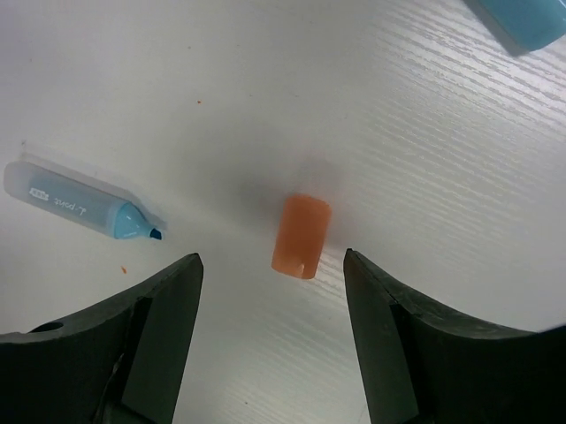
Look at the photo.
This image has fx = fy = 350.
Operator: aim check on the orange cap, tolerance 40 mm
Robot: Yes
Operator: Tell me how much farther the gripper must advance to line up with the light blue highlighter at x=535, y=22. In millimeters, please.
Robot: Approximately 61 mm
Operator: find the forward offset of the blue pen at x=44, y=189 from the fingertips along the approach axis
In millimeters, please.
Robot: Approximately 67 mm
Operator: how far do the fingers have to go forward to get to the orange cap
In millimeters, please.
Robot: Approximately 35 mm
Operator: which way to nudge the arm for the blue pen at x=44, y=189, left or right
Robot: Left
Operator: Estimate the left/right move needed to align the gripper with the light blue highlighter at x=535, y=22. In millimeters, please.
Robot: Right 102 mm
